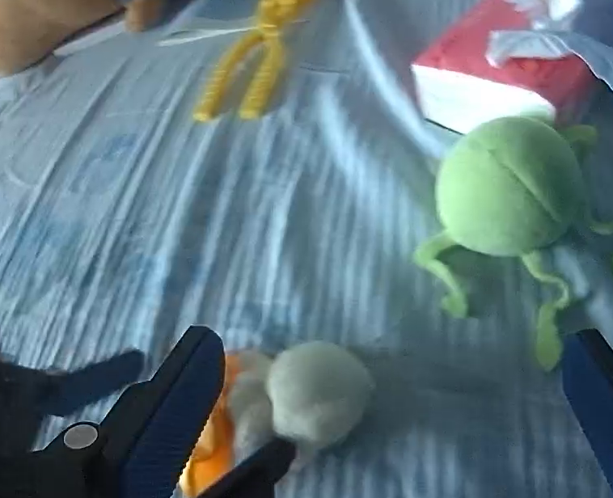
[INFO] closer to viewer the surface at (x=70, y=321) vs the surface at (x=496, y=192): surface at (x=496, y=192)
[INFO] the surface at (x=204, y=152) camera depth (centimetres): 33
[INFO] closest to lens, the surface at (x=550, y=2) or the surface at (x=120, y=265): surface at (x=550, y=2)
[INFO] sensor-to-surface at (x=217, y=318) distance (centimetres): 25
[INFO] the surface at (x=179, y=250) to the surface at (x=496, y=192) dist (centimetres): 18
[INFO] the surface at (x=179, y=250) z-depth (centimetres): 29
